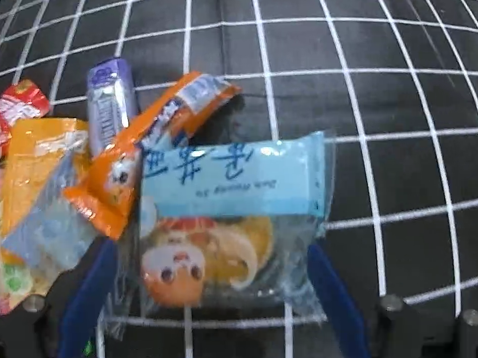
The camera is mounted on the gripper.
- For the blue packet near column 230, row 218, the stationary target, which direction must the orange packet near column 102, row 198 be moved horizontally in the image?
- Right.
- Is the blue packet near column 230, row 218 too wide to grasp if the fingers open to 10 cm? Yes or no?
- No.
